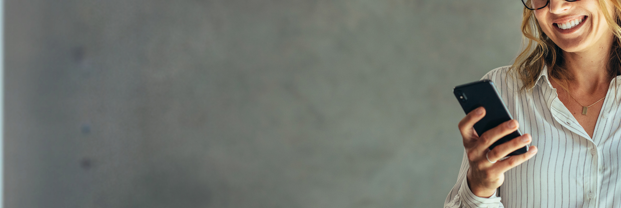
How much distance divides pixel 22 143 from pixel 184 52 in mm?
1309

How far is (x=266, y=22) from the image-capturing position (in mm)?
4854

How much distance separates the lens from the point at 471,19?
441 cm

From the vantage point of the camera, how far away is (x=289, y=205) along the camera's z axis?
4.71 meters

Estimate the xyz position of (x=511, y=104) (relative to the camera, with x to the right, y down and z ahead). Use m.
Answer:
(0.35, 0.00, 1.21)

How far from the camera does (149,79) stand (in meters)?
5.06

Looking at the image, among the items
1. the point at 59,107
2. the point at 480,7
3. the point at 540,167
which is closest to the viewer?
the point at 540,167

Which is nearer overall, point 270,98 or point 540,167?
point 540,167

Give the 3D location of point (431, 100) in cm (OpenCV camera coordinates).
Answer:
(77, -2, 447)

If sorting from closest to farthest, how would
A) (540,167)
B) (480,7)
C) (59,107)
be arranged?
1. (540,167)
2. (480,7)
3. (59,107)

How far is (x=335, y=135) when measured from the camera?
4.67 meters

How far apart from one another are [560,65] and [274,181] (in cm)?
362

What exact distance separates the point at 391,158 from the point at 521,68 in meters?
3.31

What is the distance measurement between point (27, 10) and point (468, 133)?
15.6 ft

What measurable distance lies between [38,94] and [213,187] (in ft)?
4.69

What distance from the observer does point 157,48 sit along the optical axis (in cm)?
505

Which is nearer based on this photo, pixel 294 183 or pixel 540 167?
pixel 540 167

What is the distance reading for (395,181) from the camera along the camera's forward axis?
4503 mm

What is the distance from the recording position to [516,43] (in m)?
4.32

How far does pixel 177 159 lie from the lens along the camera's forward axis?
195 inches

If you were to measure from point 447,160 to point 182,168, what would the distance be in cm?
179

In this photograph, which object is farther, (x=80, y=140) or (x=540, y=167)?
(x=80, y=140)

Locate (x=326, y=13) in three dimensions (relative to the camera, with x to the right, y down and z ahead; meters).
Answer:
(0.11, -0.60, 4.73)
